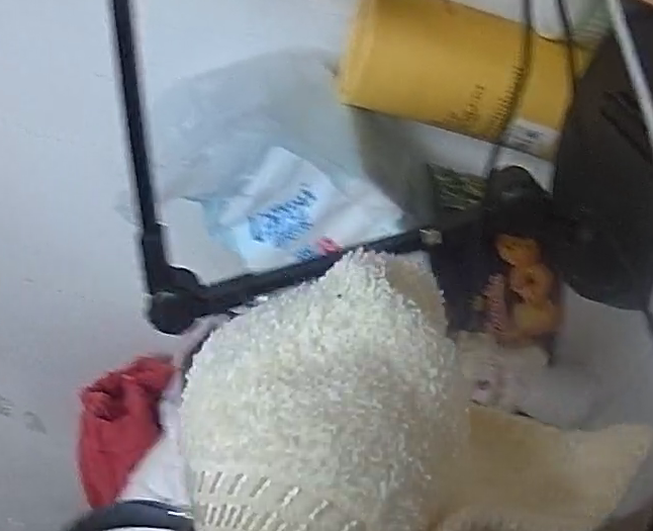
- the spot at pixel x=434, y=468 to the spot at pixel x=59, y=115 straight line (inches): 21.2
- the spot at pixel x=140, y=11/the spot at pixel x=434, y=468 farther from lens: spot at pixel x=140, y=11
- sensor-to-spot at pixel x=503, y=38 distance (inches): 17.2
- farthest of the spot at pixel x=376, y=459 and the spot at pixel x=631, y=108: spot at pixel x=631, y=108
